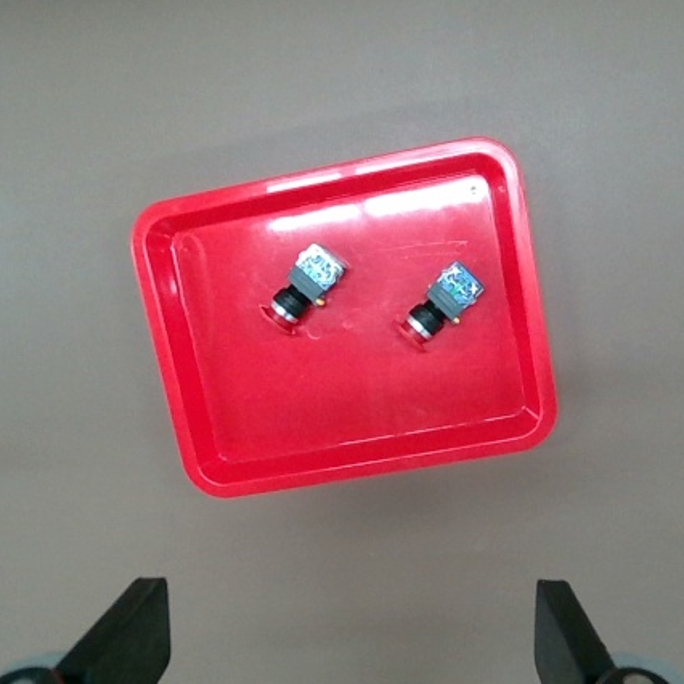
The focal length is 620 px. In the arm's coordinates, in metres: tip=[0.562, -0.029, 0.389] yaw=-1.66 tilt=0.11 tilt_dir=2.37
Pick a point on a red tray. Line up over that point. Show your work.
Red tray: at (336, 400)
Going straight down, the gripper lands at: (413, 351)
Offset right in the picture ≈ -0.069 m
Offset up in the picture ≈ -0.043 m
Picture right, in the arm's axes = (cos(yaw), sin(yaw)) = (cos(-1.66), sin(-1.66)) = (-0.089, -0.996)
Picture up, in the arm's axes = (-sin(yaw), cos(yaw)) = (0.996, -0.089)
Move = offset right × picture right + offset up × picture up = -0.069 × (-0.089, -0.996) + (-0.043) × (0.996, -0.089) = (-0.037, 0.073) m
Goal = tip + move = (0.562, -0.029) + (-0.037, 0.073) = (0.525, 0.044) m
Length of the move = √((-0.037)² + 0.073²) = 0.082 m
Lined up before moving (within 0.02 m)? 0.082 ≥ 0.02, so no
